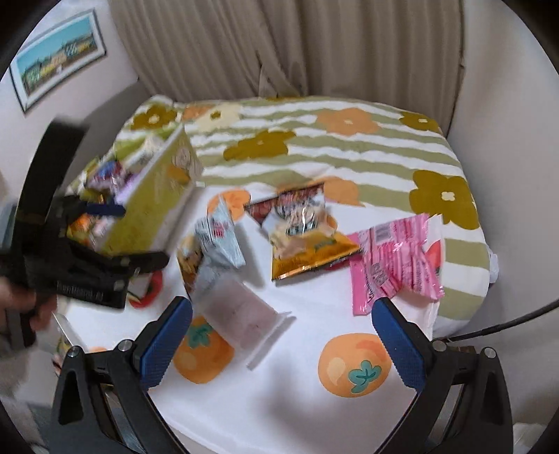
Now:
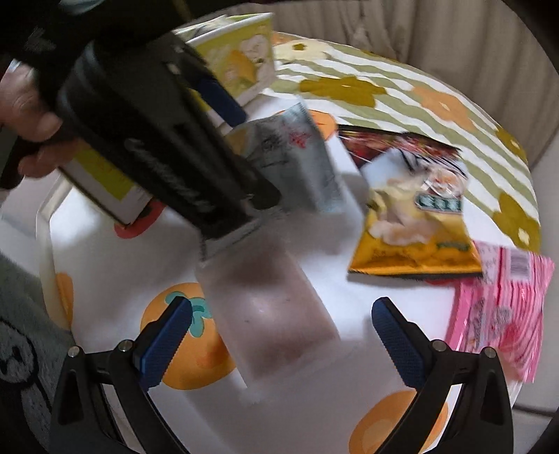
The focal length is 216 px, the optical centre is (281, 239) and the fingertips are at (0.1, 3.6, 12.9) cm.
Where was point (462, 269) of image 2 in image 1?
[343, 254]
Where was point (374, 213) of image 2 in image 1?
[274, 246]
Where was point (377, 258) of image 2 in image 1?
[282, 268]
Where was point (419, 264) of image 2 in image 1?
[311, 262]
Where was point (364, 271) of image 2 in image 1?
[280, 278]
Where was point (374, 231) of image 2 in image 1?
[276, 255]
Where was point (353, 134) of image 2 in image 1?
[252, 209]
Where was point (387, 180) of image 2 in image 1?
[275, 227]
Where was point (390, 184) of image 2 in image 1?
[276, 229]
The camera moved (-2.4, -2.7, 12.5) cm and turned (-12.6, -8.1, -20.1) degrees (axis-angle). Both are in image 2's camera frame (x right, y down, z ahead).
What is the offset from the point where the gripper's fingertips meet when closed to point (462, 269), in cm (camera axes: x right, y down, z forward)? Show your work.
In image 1: (343, 254)
Lens distortion: too large to triangulate
Depth ≈ 11.4 cm
Right of the camera ≈ 13.1 cm
Down from the camera ≈ 2.2 cm
Offset = (right, down, depth) − fingertips = (13.1, 2.2, 11.4) − (0.1, 3.6, 12.9) = (13.0, -1.4, -1.5) cm
Between the fingers? no
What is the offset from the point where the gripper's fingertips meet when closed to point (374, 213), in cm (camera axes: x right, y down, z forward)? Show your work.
In image 1: (274, 246)
Lens distortion: too large to triangulate
Depth ≈ 12.3 cm
Right of the camera ≈ 5.7 cm
Down from the camera ≈ -1.6 cm
Offset = (right, down, depth) − fingertips = (5.7, -1.6, 12.3) − (0.1, 3.6, 12.9) = (5.6, -5.2, -0.6) cm
Between the fingers? no
